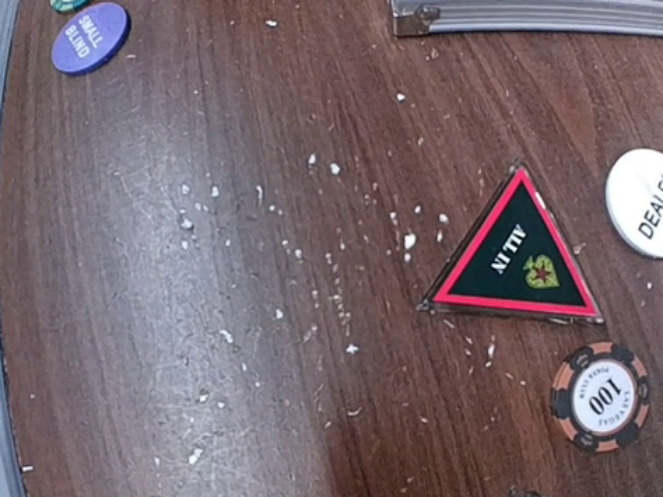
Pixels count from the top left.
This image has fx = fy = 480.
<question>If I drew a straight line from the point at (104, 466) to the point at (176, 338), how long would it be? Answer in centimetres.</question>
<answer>About 6.3 centimetres.</answer>
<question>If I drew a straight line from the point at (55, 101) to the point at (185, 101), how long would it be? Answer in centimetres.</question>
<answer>About 7.8 centimetres.</answer>
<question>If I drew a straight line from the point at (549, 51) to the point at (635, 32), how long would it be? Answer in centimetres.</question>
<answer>About 5.4 centimetres.</answer>
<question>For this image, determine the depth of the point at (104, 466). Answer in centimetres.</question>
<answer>Looks like 16.1 centimetres.</answer>
